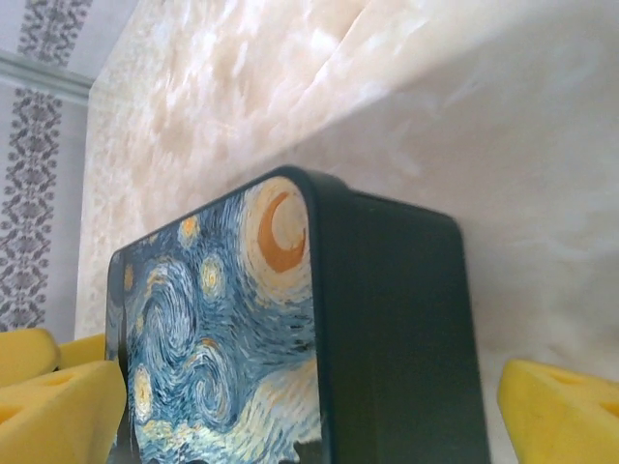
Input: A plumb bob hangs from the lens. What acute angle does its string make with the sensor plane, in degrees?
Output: roughly 41 deg
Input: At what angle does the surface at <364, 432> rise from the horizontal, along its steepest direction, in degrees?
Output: roughly 88 deg
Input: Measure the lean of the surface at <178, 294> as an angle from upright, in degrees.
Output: roughly 89 deg
